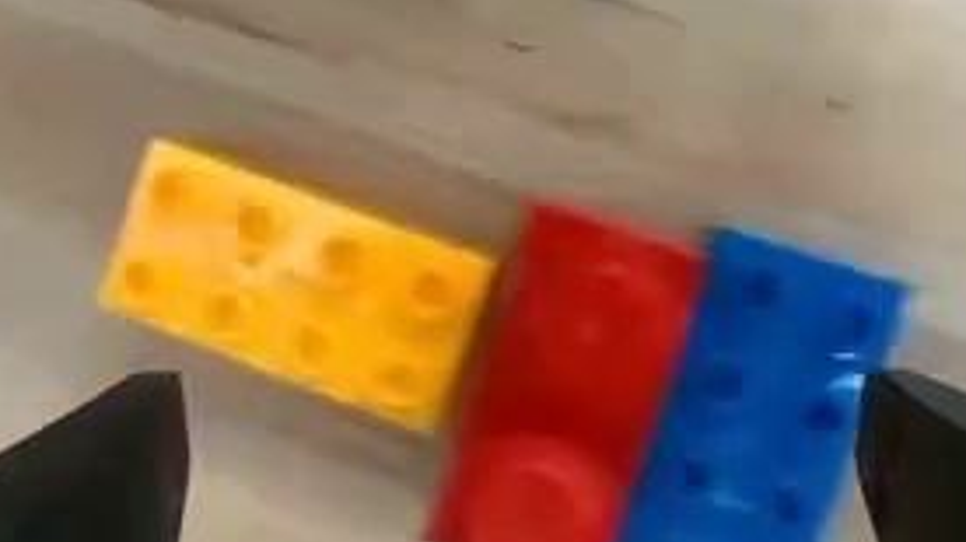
> If the gripper drifted off the red block near column 603, row 284 and ended up over the blue block near column 799, row 319, which way did it drift, right or left?
Right
> Which way would a fan aimed from the blue block near column 799, row 319 at the red block near column 603, row 284 push the air, left or right as seen by the camera?
Left
> Which direction of camera yaw, right or left, would take the yellow brick near column 260, row 271 farther from the middle of the image?
Right
